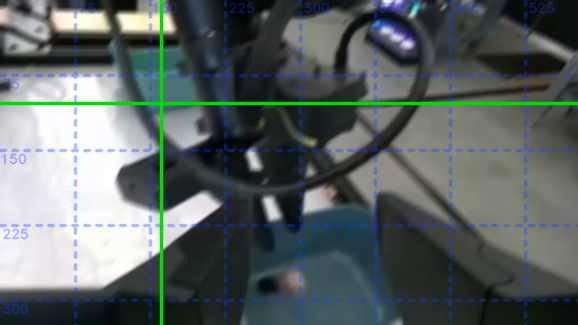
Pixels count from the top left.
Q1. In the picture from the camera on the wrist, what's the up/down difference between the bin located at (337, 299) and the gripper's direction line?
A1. Down: 19.2 cm.

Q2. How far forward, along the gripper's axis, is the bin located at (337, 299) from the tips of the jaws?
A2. 18.2 cm.

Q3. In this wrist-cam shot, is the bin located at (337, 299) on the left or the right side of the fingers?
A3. Right.

